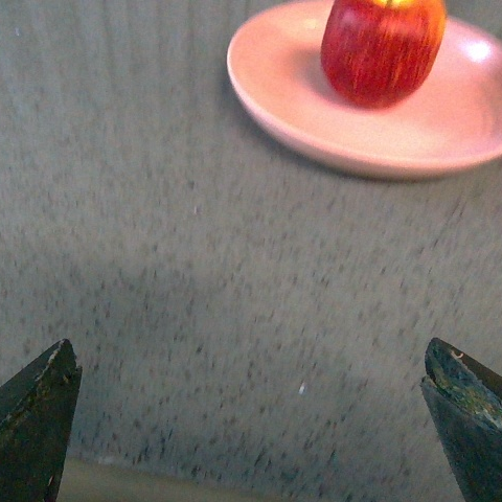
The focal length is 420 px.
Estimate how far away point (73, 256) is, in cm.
21.1
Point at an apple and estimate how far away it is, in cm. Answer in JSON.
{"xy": [381, 44], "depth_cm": 23.4}
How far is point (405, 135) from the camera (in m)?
0.264
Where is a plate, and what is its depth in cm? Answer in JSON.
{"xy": [474, 109], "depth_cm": 27.5}
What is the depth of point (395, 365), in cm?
17.6
